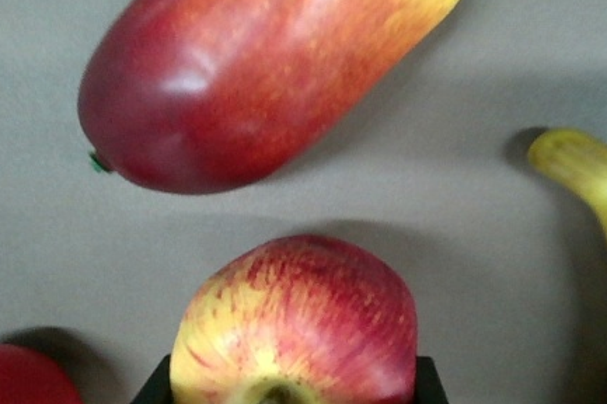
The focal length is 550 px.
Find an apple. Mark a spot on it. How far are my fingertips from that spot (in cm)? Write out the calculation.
Where the fingertips would meet: at (297, 399), depth ≈ 16.4 cm
Apple: at (293, 357), depth ≈ 12.2 cm
Ahead = object depth - fingertip depth = 12.2 - 16.4 = -4.2 cm
Right of the fingertips ≈ 0.2 cm
Down from the fingertips ≈ -2.6 cm
Straight-line distance = √(ahead² + right² + down²) = √((-4.2)² + 0.2² + (-2.6)²) = 4.9 cm
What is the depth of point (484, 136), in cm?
18.7
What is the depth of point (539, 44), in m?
0.18
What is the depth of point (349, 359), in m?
0.12
